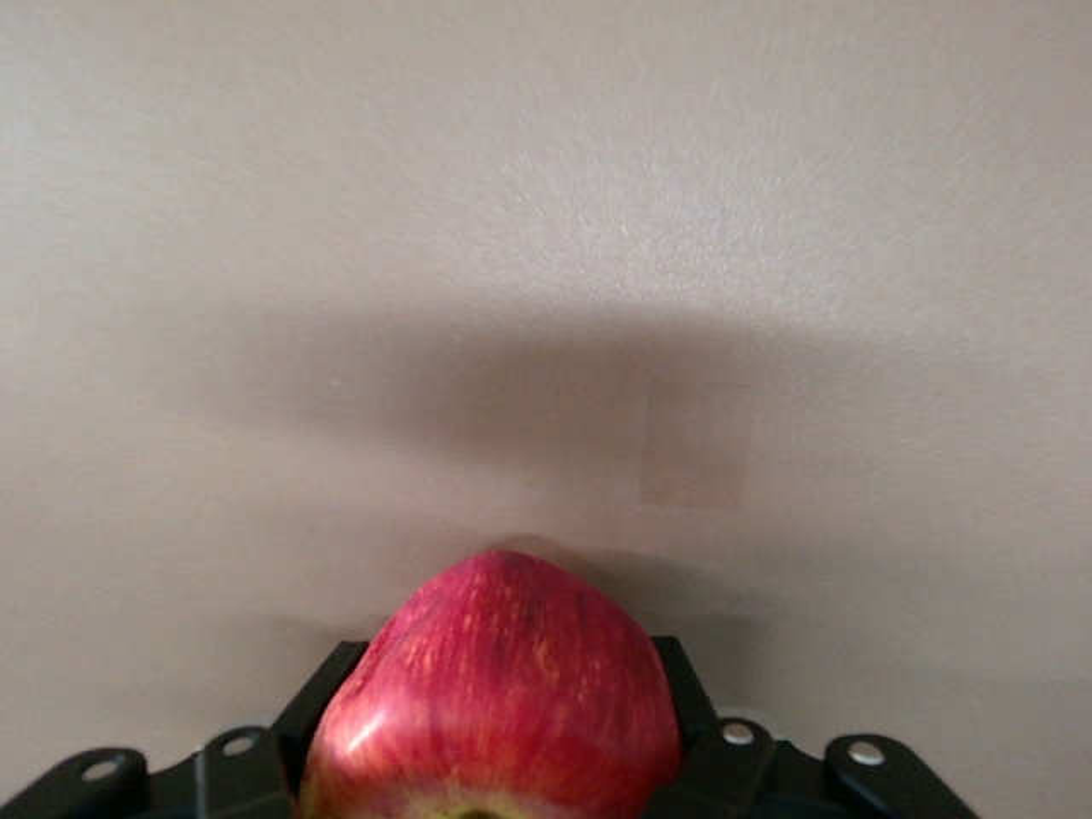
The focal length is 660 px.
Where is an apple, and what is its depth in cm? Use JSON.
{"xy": [509, 695], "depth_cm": 10.0}
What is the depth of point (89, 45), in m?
0.144
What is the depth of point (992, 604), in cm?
14.5
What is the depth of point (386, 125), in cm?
14.1
